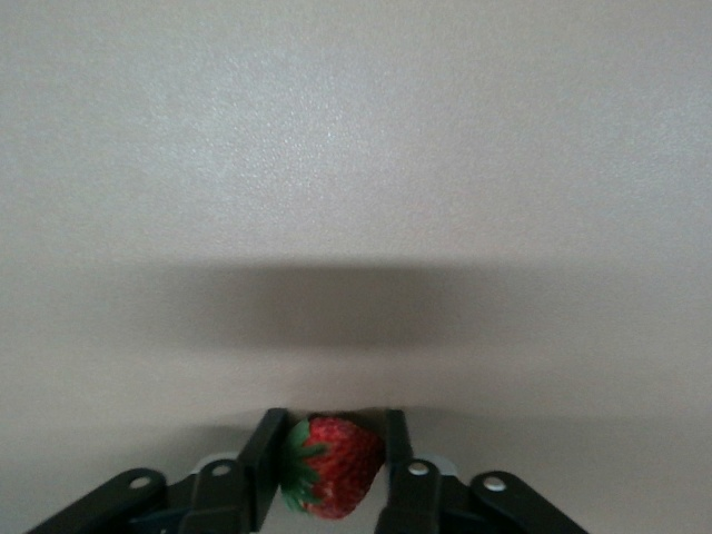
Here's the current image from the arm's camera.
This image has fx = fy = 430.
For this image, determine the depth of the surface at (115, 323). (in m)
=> approx. 0.144 meters
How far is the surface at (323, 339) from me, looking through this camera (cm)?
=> approx. 14.9 centimeters
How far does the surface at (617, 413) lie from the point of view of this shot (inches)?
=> approx. 6.4 inches
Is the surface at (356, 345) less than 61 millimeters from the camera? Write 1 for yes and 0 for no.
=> 0
